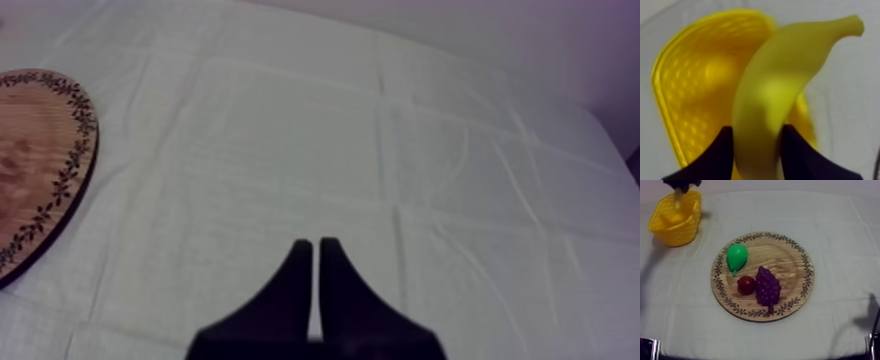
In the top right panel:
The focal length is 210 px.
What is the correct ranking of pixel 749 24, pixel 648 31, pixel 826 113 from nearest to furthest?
pixel 749 24 → pixel 826 113 → pixel 648 31

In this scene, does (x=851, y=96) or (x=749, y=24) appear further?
(x=851, y=96)

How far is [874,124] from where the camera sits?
0.987ft

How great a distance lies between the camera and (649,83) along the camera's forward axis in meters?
0.397

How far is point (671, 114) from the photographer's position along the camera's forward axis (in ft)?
0.952

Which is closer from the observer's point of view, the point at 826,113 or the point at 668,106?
the point at 668,106

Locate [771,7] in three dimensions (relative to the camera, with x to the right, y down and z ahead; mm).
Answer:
(20, -138, 339)

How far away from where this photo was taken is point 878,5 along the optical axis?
11.42 inches

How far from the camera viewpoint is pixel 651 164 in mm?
412

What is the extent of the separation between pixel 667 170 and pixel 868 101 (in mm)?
408

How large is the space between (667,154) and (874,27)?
449mm

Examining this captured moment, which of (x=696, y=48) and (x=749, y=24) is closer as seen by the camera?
(x=749, y=24)

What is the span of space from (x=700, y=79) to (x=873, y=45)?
285 millimetres

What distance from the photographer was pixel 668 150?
0.394 meters

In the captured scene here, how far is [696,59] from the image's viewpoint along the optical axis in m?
0.327

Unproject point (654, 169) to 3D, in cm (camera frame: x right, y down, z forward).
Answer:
(-23.4, 17.8, 41.0)

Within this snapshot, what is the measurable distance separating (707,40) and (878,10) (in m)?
0.273

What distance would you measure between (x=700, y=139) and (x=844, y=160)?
0.233 m

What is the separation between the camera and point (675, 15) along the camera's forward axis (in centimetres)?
37.2

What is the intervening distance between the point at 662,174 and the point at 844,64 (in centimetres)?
42.1

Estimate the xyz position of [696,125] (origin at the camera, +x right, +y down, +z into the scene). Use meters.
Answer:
(-0.098, 0.055, 0.318)

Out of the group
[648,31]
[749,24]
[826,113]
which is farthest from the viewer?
[648,31]

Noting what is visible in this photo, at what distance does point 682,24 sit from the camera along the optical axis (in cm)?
37.1
